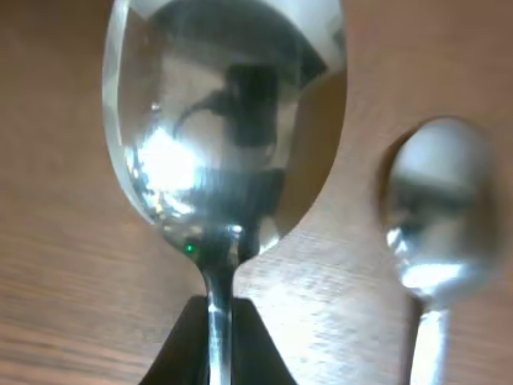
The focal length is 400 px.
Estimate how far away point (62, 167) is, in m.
0.147
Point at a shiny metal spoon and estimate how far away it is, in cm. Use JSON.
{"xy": [438, 206], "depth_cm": 15.4}
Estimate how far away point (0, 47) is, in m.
0.135
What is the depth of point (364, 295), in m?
0.165
